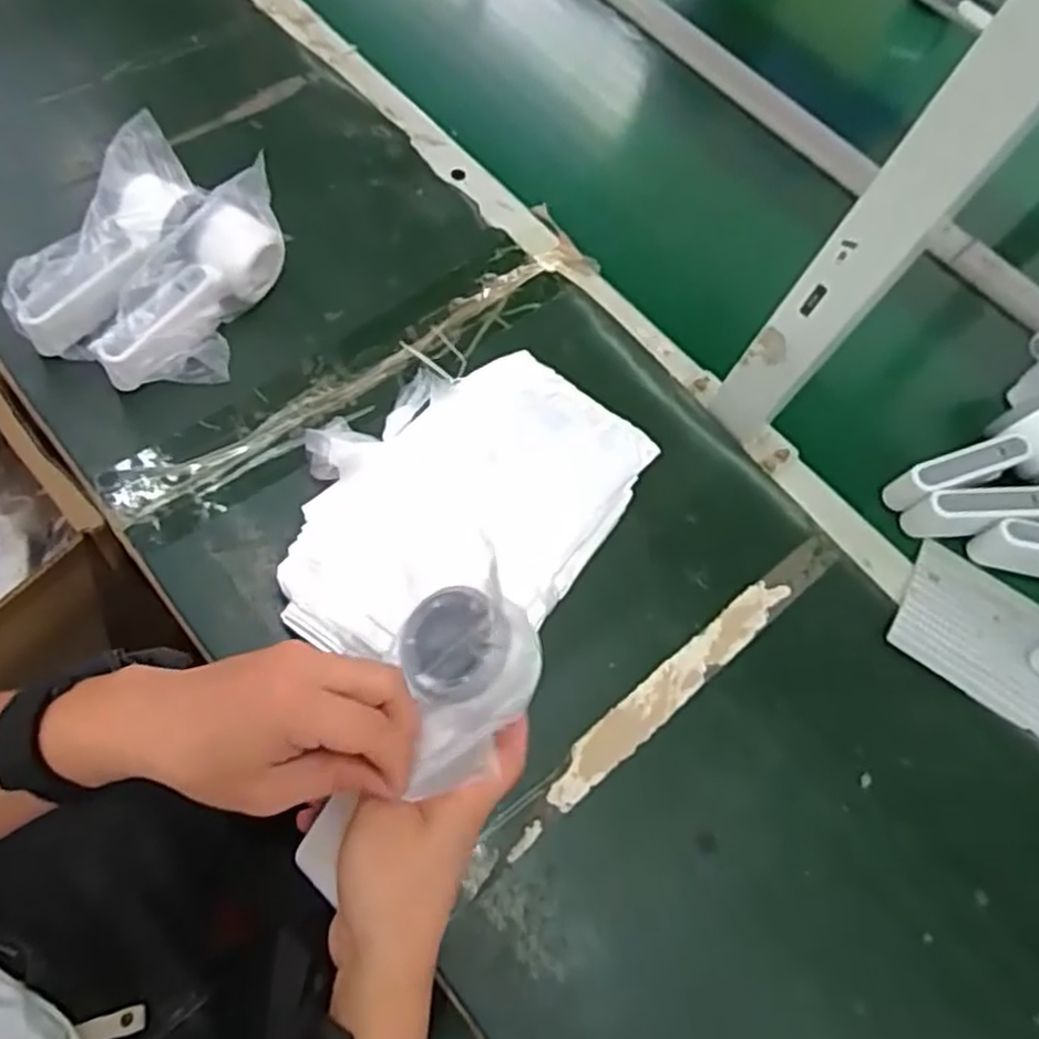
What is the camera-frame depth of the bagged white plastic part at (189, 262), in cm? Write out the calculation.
Edges: (264, 162), (115, 388)
Real span across the line of sight ≈ 20.0 cm
Span in pixels = sqrt((264 - 115)^2 + (388 - 162)^2) = 271 px
Focal length ≈ 780 px
Distance = focal length * real span / span in pixels = 780 * 20.0 / 271 = 57.6 cm
